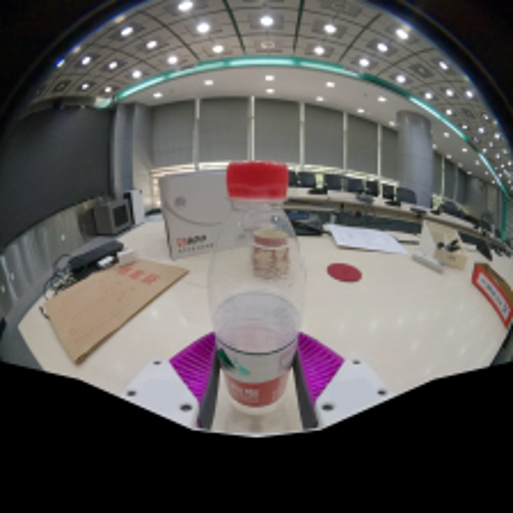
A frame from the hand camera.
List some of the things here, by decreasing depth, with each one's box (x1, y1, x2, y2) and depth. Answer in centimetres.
- black office chair: [382, 183, 394, 202]; 520.2 cm
- black office chair: [366, 181, 378, 197]; 499.5 cm
- black office chair: [348, 179, 364, 192]; 496.0 cm
- black office chair: [325, 174, 341, 190]; 482.1 cm
- black office chair: [298, 172, 316, 188]; 472.2 cm
- black office chair: [396, 188, 417, 204]; 278.9 cm
- white paper sheet: [327, 224, 408, 254]; 66.5 cm
- white box: [160, 172, 231, 259]; 47.1 cm
- white box: [117, 250, 137, 266]; 45.9 cm
- red round coaster: [327, 263, 362, 282]; 45.7 cm

